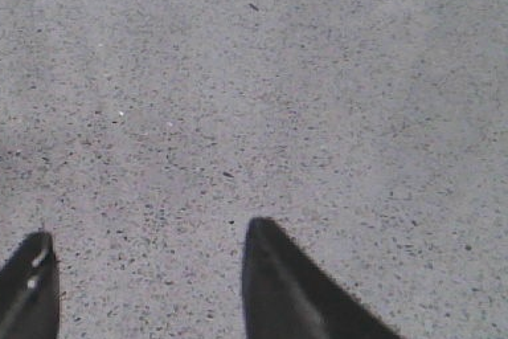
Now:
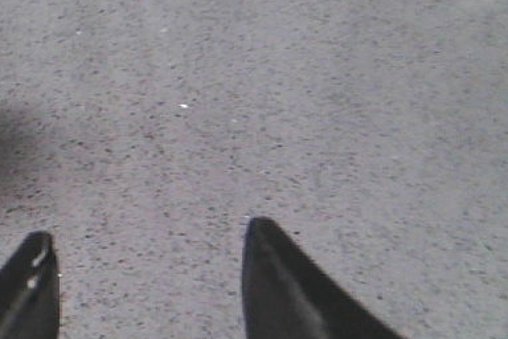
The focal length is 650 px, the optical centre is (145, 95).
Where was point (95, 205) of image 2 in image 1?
[33, 211]
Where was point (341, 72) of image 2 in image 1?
[271, 73]
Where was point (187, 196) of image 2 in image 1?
[124, 196]
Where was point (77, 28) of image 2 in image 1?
[15, 47]
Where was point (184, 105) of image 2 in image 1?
[121, 112]
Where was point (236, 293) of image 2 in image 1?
[174, 282]
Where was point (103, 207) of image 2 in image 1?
[41, 212]
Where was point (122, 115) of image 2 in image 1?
[59, 125]
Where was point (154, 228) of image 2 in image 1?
[92, 228]
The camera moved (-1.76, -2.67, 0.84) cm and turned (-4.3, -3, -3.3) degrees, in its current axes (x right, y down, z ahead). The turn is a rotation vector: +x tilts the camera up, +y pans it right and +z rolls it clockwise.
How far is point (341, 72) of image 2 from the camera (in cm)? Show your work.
Match in image 1: (271, 73)
Lens distortion: small
With the camera's turn undone = (271, 73) rotated by (4.3, 3, 3.3) degrees = (310, 32)
Disparity in y = 32 - 72 = -40 px
Pixels from centre = 32 - 95 = -63 px
Depth = (focal length * move down - pixels from centre * move ahead) / disparity = (650 * (-2.67) - (-63) * 0.84) / (-40) = (-1735.5 - (-52.92)) / (-40) = -1682.58 / (-40) = 42.1 cm
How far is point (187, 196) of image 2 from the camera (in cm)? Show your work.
Match in image 1: (124, 196)
Lens distortion: small
With the camera's turn undone = (124, 196) rotated by (4.3, 3, 3.3) degrees = (154, 146)
Disparity in y = 146 - 196 = -50 px
Pixels from centre = 146 - 95 = 51 px
Depth = (focal length * move down - pixels from centre * move ahead) / disparity = (650 * (-2.67) - 51 * 0.84) / (-50) = (-1735.5 - 42.84) / (-50) = -1778.34 / (-50) = 35.6 cm
